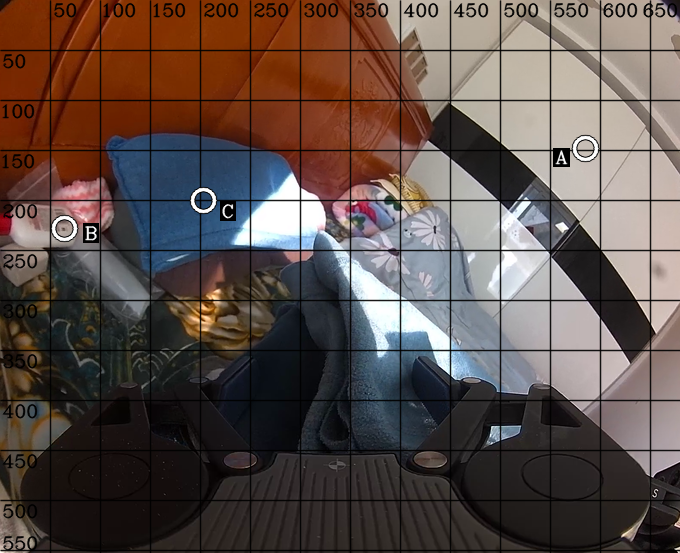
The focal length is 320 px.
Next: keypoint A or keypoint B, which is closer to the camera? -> keypoint B
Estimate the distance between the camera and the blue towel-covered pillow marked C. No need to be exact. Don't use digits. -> thirty-six centimetres
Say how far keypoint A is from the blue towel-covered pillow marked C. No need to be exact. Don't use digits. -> two hundred six centimetres
